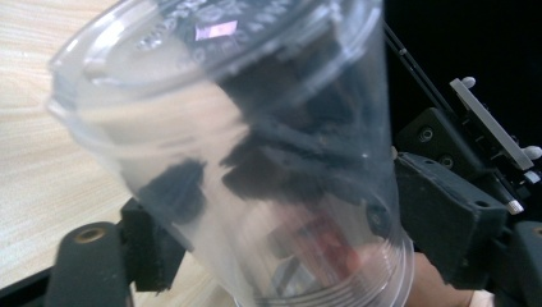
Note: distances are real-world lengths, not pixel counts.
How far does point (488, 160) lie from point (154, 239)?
164mm

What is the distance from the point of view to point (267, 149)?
0.071 meters

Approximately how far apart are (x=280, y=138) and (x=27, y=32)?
0.274 m

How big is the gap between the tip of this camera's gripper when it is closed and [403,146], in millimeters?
93

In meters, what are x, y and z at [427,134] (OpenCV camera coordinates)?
(0.092, -0.011, 0.163)

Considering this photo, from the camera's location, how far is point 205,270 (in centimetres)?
22.3

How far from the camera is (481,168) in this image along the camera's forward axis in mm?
141

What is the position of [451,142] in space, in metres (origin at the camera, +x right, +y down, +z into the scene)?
(0.099, -0.006, 0.152)

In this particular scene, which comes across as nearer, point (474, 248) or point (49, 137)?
point (474, 248)

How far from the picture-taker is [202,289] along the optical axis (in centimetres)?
21.0

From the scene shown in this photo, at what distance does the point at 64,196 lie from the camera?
0.171 metres

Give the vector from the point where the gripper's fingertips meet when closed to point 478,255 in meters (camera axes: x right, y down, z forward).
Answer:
(0.040, 0.017, -0.048)

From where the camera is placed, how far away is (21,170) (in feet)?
0.529

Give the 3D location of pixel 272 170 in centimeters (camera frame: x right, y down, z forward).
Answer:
(0.0, 0.4, 7.3)

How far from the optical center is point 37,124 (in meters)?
0.186

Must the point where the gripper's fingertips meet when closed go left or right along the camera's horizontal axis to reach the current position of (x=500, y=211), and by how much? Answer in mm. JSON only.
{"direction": "right", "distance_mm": 42}

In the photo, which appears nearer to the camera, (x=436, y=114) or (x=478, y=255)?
(x=478, y=255)

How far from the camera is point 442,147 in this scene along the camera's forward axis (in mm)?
155

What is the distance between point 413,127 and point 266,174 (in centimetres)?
13.2

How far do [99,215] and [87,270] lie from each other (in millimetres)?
154

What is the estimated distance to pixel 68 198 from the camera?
6.79 inches

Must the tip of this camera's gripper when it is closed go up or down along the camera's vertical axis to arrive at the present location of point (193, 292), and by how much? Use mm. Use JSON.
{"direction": "down", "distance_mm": 94}

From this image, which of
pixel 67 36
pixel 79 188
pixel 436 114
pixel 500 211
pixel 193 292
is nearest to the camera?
pixel 500 211

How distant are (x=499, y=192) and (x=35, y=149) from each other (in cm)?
26.8

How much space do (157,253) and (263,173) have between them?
3.4 centimetres

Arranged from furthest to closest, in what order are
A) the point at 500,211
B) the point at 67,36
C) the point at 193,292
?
the point at 67,36 > the point at 193,292 > the point at 500,211
